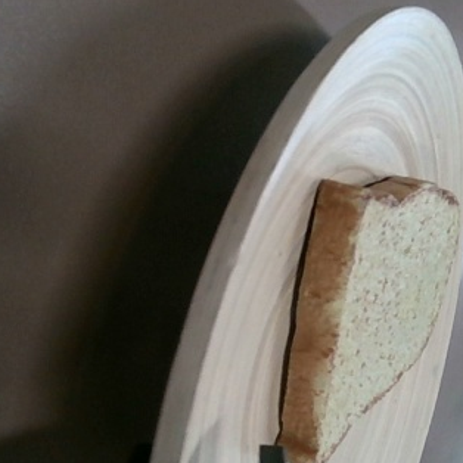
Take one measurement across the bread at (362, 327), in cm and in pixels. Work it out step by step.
Actual span ≈ 12.6 cm
Edge pixels: (332, 455), (399, 177)
Apparent span = sqrt((399 - 332)^2 + (455 - 177)^2) = 286 px
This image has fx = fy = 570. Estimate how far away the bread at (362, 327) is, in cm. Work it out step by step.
Depth = focal length * actual span / apparent span = 570 * 12.6 / 286 = 25.1 cm
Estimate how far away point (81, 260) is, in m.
0.150
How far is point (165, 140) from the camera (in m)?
0.169
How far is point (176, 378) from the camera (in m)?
0.117
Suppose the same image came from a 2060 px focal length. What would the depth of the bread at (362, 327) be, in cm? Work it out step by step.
Depth = focal length * actual span / apparent span = 2060 * 12.6 / 286 = 90.8 cm
